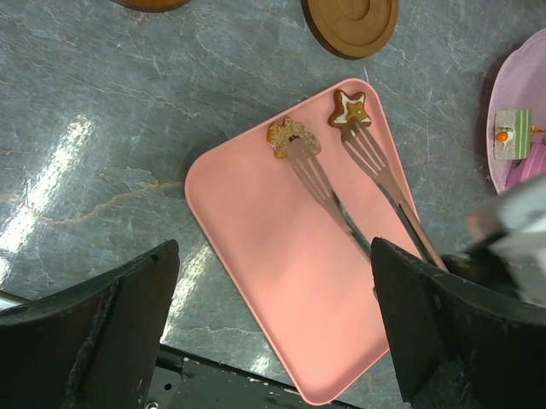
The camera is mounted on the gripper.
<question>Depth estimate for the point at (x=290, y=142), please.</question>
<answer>31.5 cm</answer>
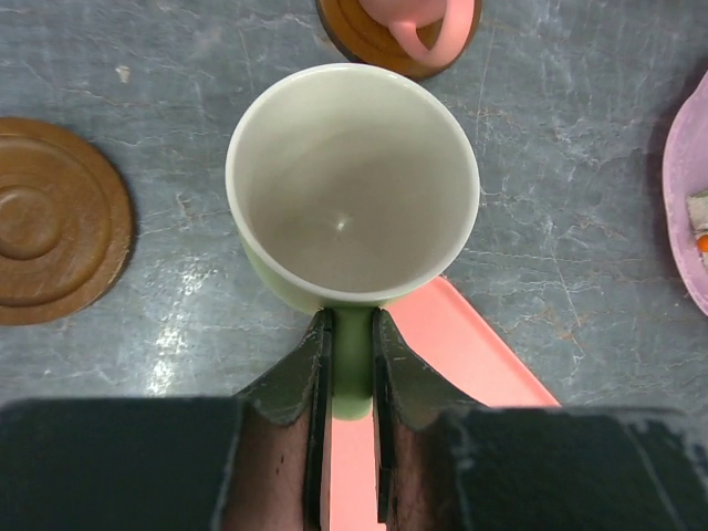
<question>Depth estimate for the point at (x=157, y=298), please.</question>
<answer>25.3 cm</answer>
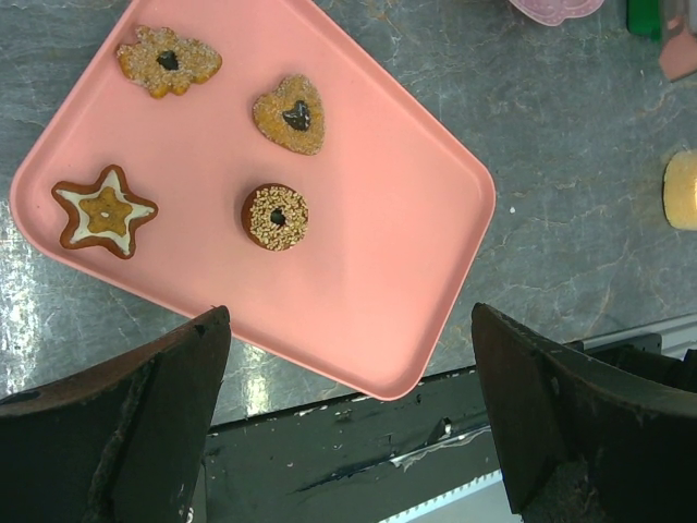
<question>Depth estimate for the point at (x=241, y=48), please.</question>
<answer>27.4 cm</answer>
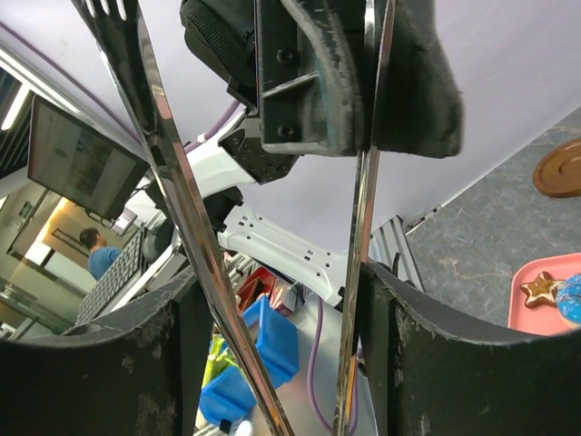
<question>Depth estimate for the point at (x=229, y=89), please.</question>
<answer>26.5 cm</answer>
